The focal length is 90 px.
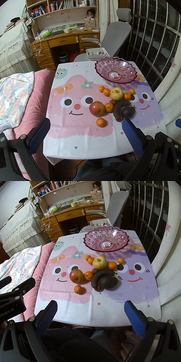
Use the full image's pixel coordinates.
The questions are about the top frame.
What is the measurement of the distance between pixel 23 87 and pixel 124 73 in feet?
2.983

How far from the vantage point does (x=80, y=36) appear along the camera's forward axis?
1.104 meters

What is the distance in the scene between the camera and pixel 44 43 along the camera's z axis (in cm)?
107.5

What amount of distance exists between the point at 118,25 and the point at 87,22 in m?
0.856

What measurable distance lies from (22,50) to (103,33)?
129.7cm

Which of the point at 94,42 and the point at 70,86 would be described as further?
the point at 94,42

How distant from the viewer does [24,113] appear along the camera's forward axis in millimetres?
511

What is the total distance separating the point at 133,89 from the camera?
1.466 ft

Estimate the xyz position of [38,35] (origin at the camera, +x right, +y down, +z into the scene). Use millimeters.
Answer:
(-958, -1066, 1154)

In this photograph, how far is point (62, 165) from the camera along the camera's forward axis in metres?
0.688

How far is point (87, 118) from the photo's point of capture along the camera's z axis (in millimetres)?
385

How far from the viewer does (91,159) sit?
10.59 inches

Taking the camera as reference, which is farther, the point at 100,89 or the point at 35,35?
the point at 35,35

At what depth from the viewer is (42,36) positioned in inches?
42.90

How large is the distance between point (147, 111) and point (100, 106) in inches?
10.96

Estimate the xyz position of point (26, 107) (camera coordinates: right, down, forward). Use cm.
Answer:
(-52.4, 13.0, 54.6)

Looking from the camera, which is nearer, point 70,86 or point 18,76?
point 70,86
